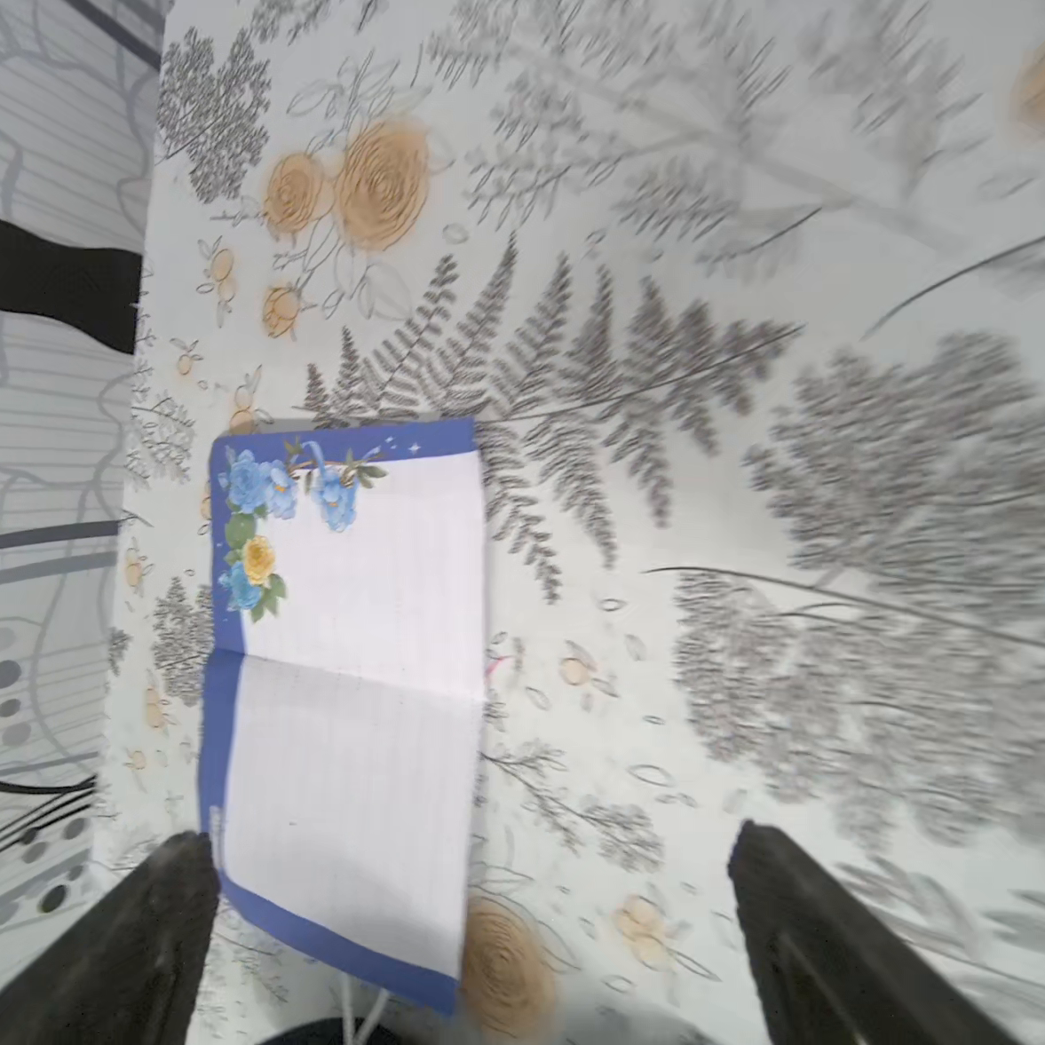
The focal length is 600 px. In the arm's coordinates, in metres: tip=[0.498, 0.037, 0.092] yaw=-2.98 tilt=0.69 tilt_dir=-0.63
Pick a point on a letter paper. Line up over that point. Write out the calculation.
Letter paper: pixel (347, 670)
Going straight down, the gripper lands at: (619, 705)
Error right in the image ≈ -0.100 m
Error up in the image ≈ -0.002 m
Image right, in the arm's axes = (cos(yaw), sin(yaw)) = (cos(-2.98), sin(-2.98)) = (-0.987, -0.161)
Image up, in the arm's axes = (-sin(yaw), cos(yaw)) = (0.161, -0.987)
Move = error right × image right + error up × image up = -0.100 × (-0.987, -0.161) + (-0.002) × (0.161, -0.987) = (0.098, 0.018) m
Target = tip + move = (0.498, 0.037) + (0.098, 0.018) = (0.596, 0.055) m
Distance to move = √(0.098² + 0.018²) = 0.100 m
Lined up before the move (within 0.02 m)? 0.100 ≥ 0.02, so no
